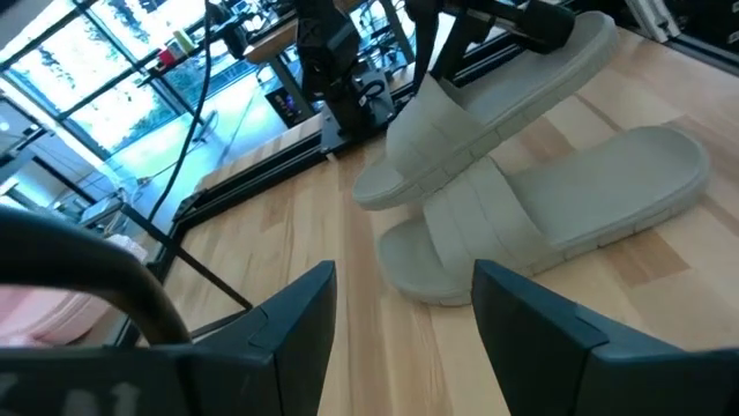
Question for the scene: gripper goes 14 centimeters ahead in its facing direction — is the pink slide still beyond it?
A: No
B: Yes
A
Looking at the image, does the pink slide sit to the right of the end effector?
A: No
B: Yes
A
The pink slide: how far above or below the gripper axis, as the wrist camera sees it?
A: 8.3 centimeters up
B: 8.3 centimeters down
B
